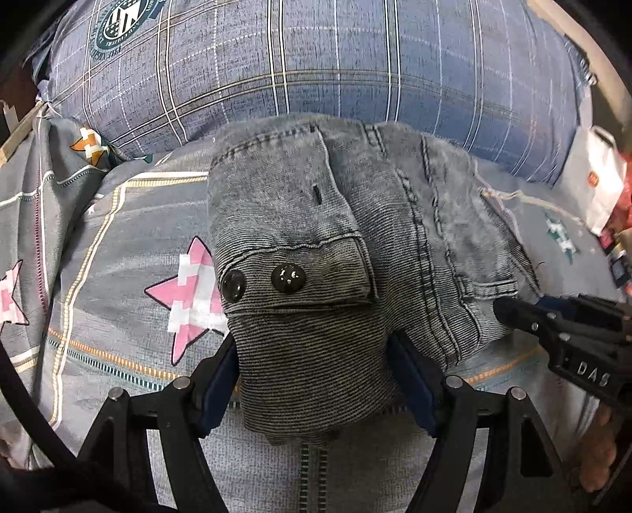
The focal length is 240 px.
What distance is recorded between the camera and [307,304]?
10.0 cm

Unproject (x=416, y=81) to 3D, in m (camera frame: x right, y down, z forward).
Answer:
(0.147, -0.274, 0.249)

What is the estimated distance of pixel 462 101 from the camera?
0.26m

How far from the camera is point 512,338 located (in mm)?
142

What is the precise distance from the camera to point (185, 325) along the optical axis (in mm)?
139

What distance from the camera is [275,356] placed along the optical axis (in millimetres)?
95

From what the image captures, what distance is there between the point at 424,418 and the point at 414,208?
104mm

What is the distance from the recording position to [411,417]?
0.386 ft

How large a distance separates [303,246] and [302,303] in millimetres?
26

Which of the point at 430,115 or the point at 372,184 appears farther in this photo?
the point at 430,115

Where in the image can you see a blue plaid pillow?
(316, 59)

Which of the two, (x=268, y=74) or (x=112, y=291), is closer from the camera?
(x=112, y=291)

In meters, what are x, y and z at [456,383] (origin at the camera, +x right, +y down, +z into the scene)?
(0.049, 0.040, 0.067)

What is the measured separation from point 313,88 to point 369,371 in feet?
1.08

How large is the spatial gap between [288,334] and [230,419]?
2.80 inches

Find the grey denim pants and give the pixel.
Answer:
(356, 221)

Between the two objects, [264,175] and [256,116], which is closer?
[264,175]

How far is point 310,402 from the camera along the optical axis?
8.9 centimetres

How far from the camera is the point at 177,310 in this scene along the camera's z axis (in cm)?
14.3
